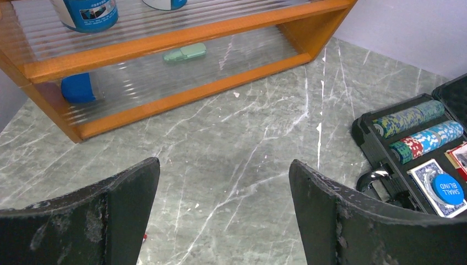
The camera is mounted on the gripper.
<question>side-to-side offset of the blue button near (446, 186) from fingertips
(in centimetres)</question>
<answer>Should be 35.3 cm right.</answer>
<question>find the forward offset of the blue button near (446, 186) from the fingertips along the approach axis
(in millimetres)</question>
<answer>That'd be 98 mm.</answer>
